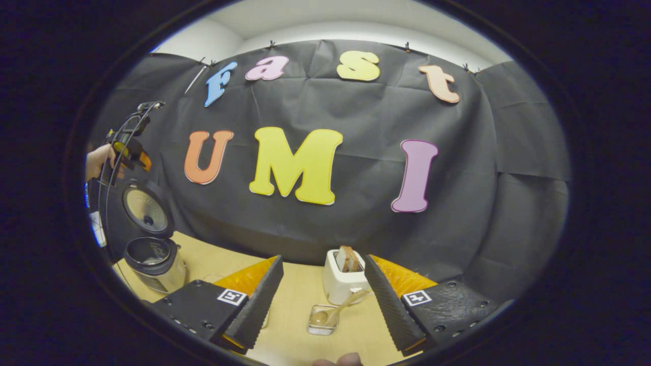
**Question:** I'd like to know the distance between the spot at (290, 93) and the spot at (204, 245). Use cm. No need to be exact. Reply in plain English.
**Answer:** The direct distance between the spot at (290, 93) and the spot at (204, 245) works out to 96 centimeters.

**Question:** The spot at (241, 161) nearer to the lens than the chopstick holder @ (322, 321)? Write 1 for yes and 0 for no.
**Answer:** 0

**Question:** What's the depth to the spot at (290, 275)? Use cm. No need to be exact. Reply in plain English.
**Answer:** From the viewpoint of this photo, the spot at (290, 275) is 62 centimeters away.

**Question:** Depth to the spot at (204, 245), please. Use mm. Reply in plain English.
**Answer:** The camera sees the spot at (204, 245) at a depth of 710 millimeters.

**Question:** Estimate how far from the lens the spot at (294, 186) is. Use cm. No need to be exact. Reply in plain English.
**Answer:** The spot at (294, 186) sits 62 centimeters from the camera.

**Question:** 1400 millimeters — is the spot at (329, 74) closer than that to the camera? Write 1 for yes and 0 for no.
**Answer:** 1

